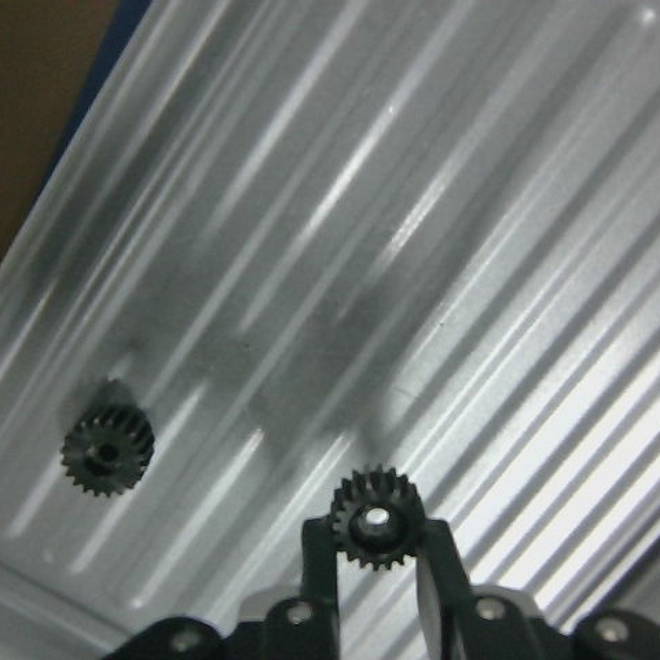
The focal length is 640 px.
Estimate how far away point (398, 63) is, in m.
0.151
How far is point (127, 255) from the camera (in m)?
0.161
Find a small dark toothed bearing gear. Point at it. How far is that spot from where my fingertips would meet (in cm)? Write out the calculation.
Where the fingertips would meet: pixel (375, 560), depth: about 16.0 cm
Small dark toothed bearing gear: pixel (376, 514), depth: about 16.3 cm
Ahead = object depth - fingertip depth = 16.3 - 16.0 = 0.3 cm
Right of the fingertips: about 0.0 cm
Down from the fingertips: about -1.0 cm
Total distance = sqrt(ahead^2 + right^2 + down^2) = sqrt(0.3^2 + 0.0^2 + (-1.0)^2) = 1.0 cm
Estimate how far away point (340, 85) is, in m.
0.152
